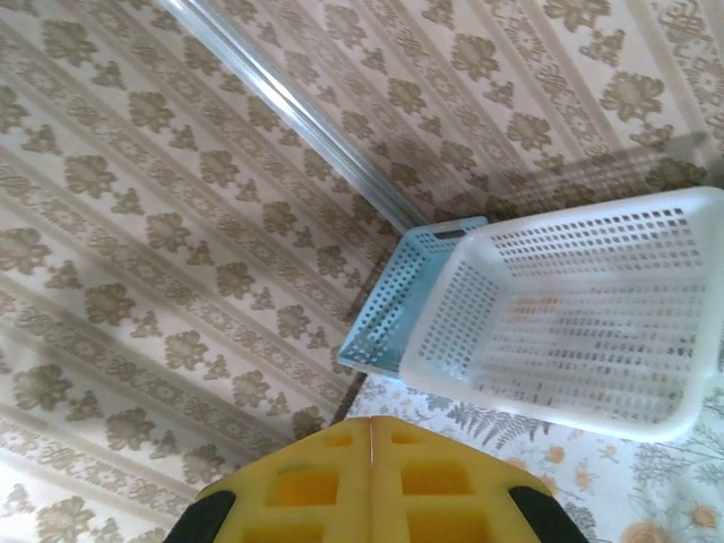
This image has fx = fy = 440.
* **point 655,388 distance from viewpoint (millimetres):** 446
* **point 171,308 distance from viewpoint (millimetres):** 711
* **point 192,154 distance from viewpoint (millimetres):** 736
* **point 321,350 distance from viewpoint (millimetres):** 857
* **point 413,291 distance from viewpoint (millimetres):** 866
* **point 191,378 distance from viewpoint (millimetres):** 723
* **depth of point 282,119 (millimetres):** 825
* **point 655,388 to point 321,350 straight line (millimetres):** 561
